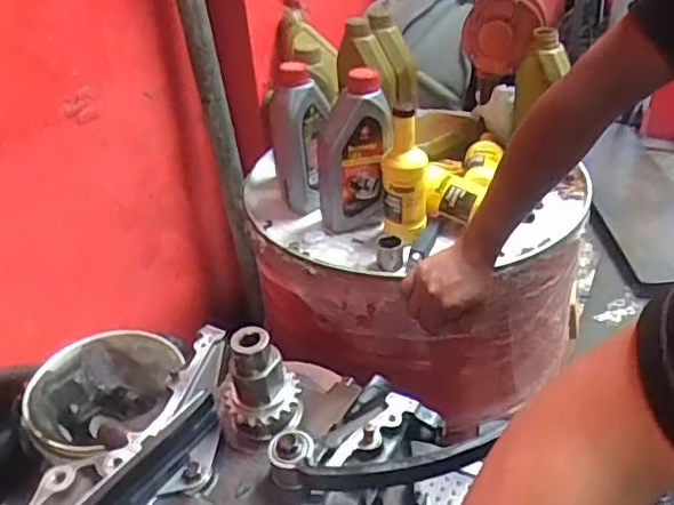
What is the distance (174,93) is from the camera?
112.3 centimetres

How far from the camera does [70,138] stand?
3.224 feet

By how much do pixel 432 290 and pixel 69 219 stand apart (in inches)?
22.77

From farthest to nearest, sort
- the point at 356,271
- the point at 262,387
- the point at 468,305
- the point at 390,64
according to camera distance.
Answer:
the point at 390,64, the point at 356,271, the point at 468,305, the point at 262,387

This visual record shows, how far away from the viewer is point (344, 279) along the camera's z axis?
2.970ft

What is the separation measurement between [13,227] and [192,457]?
0.64 meters

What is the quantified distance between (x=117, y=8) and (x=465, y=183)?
587 mm

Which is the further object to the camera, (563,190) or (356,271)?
(563,190)

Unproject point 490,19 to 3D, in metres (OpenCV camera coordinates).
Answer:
(0.221, -0.334, 0.937)

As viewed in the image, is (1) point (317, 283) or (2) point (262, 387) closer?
(2) point (262, 387)

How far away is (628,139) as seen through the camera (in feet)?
7.90

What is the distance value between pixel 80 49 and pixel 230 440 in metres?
0.73

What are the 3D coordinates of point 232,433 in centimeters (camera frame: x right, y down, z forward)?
(-7.5, 13.0, 46.7)

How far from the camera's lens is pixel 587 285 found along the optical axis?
82.16 inches

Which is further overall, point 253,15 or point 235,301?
point 235,301

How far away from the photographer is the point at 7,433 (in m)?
0.85

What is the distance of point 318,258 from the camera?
0.93 meters

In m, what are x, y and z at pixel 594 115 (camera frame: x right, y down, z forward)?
(0.301, -0.159, 0.761)

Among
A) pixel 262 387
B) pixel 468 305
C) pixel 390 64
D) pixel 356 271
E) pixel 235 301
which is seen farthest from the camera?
pixel 235 301

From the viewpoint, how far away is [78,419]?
826mm

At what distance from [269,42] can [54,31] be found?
39.0 centimetres

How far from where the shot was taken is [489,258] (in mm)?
852

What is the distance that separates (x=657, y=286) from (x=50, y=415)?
1.88 metres
